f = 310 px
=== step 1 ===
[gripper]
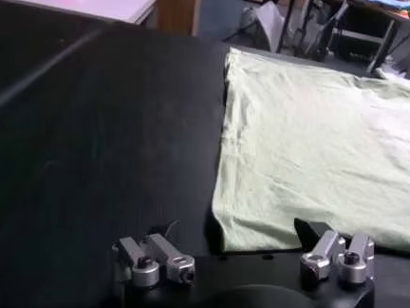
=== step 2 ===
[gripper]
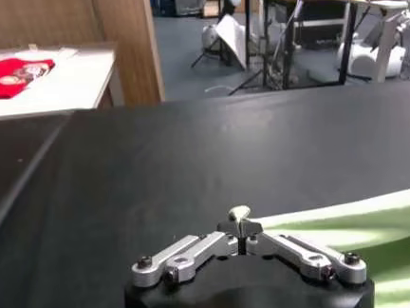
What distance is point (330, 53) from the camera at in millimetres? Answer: 3485
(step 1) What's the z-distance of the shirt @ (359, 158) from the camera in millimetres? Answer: 354
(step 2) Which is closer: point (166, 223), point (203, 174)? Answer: point (166, 223)
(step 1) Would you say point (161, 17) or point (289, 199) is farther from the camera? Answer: point (161, 17)
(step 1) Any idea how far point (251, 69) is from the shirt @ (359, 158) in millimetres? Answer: 253
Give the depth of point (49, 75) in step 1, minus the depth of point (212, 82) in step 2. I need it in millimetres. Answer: -2489
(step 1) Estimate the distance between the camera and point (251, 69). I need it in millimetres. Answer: 532
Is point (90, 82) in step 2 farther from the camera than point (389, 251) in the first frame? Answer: yes
